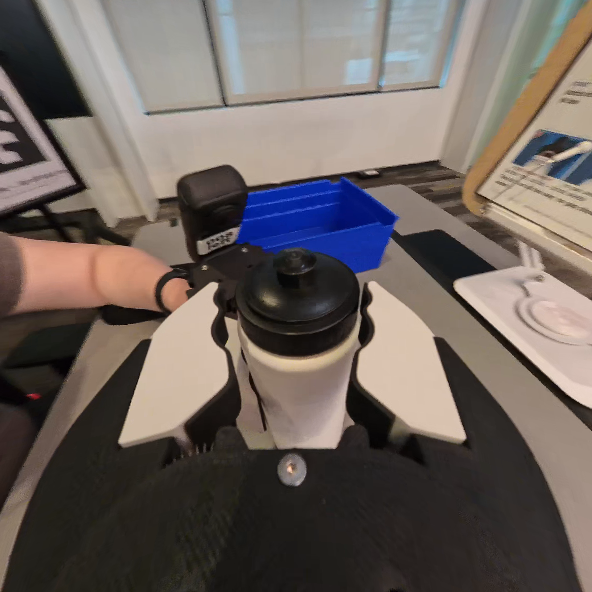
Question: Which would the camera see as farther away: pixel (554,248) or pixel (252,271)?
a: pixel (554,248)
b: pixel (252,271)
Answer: a: pixel (554,248)

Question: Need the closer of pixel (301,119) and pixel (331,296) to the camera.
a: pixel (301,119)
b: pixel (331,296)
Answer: b: pixel (331,296)

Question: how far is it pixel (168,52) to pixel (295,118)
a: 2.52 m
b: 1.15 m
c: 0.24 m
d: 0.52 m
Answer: b: 1.15 m

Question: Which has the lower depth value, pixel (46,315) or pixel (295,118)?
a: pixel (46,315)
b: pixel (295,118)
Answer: a: pixel (46,315)

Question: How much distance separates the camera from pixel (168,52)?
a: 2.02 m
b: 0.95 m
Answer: a: 2.02 m

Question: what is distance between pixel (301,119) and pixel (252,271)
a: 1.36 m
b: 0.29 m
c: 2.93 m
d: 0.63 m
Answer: c: 2.93 m

